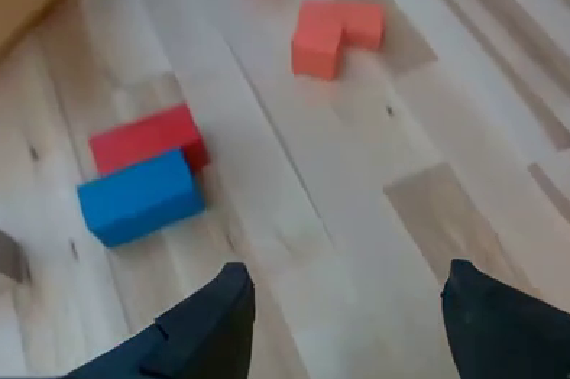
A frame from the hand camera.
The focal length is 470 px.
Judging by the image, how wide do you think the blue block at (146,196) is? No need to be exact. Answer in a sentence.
Edge to edge, the blue block at (146,196) spans 4 cm.
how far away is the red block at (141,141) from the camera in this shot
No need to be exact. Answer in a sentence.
The red block at (141,141) is at a depth of 27 cm.
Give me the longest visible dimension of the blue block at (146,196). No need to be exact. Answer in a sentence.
The longest measurement of the blue block at (146,196) is around 6 cm.
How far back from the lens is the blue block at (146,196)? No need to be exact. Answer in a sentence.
The blue block at (146,196) sits 25 cm from the camera.
